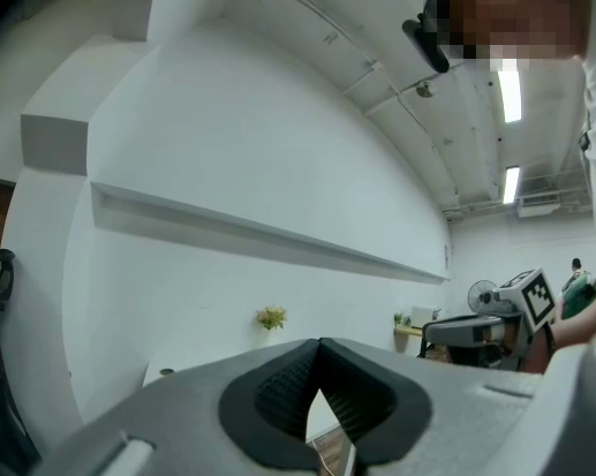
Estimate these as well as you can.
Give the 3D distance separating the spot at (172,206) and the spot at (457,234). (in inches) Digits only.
217.3
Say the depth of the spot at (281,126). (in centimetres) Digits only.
106.4
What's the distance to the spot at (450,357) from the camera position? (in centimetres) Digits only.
15.0
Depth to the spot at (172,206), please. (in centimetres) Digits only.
75.0
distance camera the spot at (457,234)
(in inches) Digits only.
138.9
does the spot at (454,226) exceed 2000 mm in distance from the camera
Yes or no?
Yes
